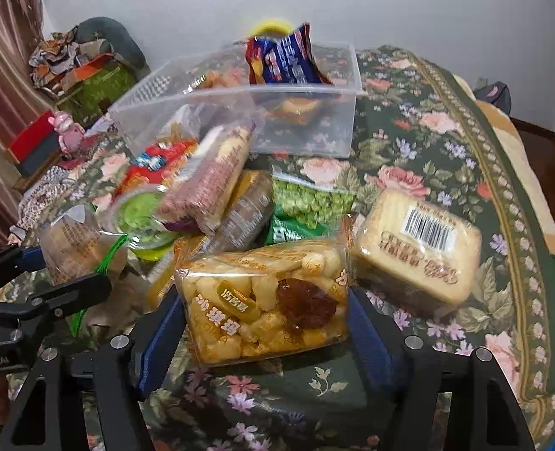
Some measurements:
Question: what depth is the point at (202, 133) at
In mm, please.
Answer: Roughly 239 mm from the viewpoint.

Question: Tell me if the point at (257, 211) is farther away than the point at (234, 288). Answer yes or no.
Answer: yes

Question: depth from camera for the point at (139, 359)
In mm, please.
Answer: The point at (139, 359) sits about 61 mm away.

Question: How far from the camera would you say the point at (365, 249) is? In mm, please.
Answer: 135 mm.

